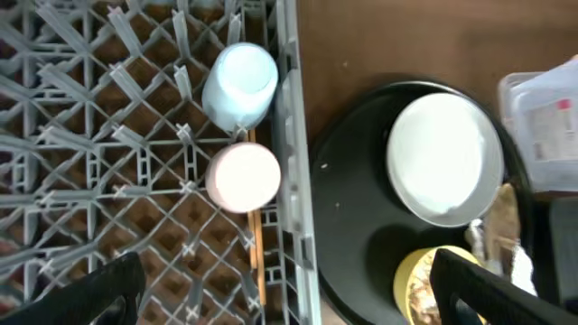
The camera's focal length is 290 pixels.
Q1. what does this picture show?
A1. it's a view from above of a grey lattice rack next to a dark round tray with a white dish and a yellow container on it.

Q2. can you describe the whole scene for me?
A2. a grey lattice-style rack sits on the left over a brown wooden surface, with a pale blue cup-like item and a round white item near its right edge. on the right there's a round black tray or plate holding a white round dish and a yellow round container, with a clear plastic container beside it. dark gripper fingers poke in at the bottom corners.

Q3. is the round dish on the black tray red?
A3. no, it's white.

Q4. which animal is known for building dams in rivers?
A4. the beaver

Q5. How far sideways, vertically and forward or back is the yellow bowl at (411, 282) from the tool tip? Roughly is fine.
A5. Shift 15cm right, 22cm down and 19cm forward.

